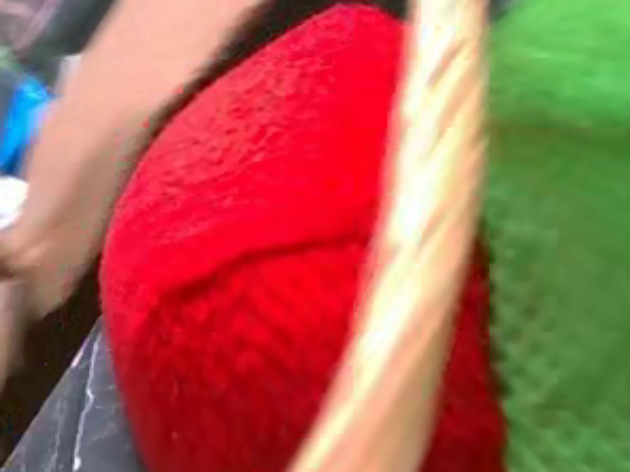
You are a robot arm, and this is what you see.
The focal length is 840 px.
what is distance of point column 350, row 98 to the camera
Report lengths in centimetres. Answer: 6.2 cm.
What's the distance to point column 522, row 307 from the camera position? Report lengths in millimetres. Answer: 59 mm.
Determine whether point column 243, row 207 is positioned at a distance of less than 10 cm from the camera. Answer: Yes.
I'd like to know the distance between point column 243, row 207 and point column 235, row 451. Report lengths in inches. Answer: 0.7 in.
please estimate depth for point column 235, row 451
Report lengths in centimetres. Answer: 5.8 cm.
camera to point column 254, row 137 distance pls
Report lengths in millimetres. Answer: 61 mm.
